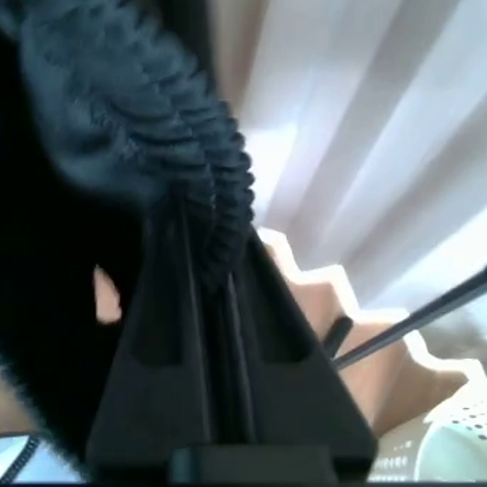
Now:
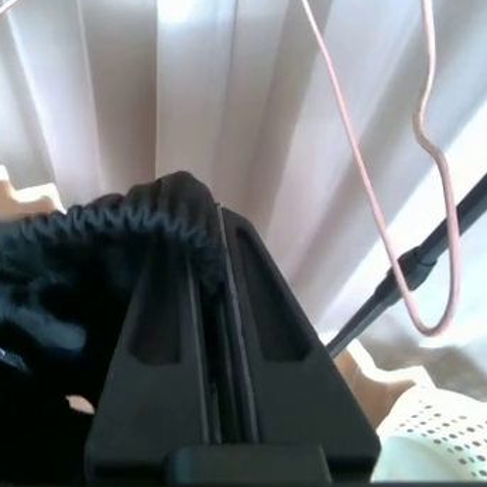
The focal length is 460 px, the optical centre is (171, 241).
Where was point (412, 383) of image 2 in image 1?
[463, 376]
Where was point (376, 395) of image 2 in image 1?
[422, 383]
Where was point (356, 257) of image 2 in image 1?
[437, 237]
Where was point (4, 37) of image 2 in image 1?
out of view
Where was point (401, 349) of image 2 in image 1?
[464, 338]
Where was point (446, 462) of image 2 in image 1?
out of view
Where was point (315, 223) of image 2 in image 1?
[395, 197]
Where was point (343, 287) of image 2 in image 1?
[414, 267]
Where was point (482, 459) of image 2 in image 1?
out of view
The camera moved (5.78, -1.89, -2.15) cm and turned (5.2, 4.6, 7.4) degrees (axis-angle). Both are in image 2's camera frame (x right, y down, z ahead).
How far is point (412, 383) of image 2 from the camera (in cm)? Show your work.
In image 1: (463, 376)
Lens distortion: small
Corrected for the turn = (463, 376) rotated by (-5.2, -4.6, -7.4) degrees = (438, 379)
Shift in x = 438 − 412 = 26 px
Pixels from centre = 438 − 171 = 267 px
Depth = (focal length × move right − pixels from centre × move ahead) ÷ shift = (460 × 5.78 − 267 × (-2.15)) ÷ 26 = (2658.8 − (-574.05)) ÷ 26 = 3232.85 ÷ 26 = 124.3 cm
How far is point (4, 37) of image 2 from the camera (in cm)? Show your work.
In image 1: out of view, so can't triangulate
Depth ≈ 97.4 cm
